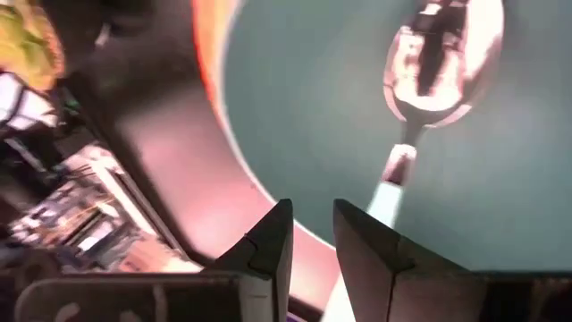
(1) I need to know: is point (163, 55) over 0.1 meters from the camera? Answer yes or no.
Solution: Yes
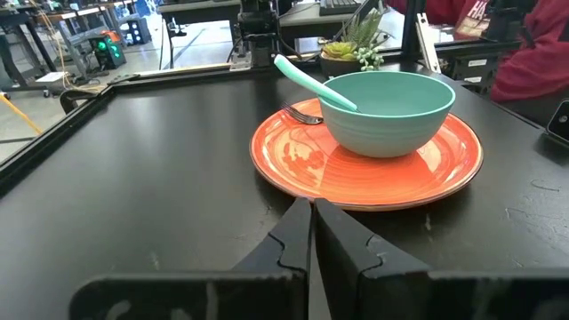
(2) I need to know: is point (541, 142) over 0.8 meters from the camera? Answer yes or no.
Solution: No
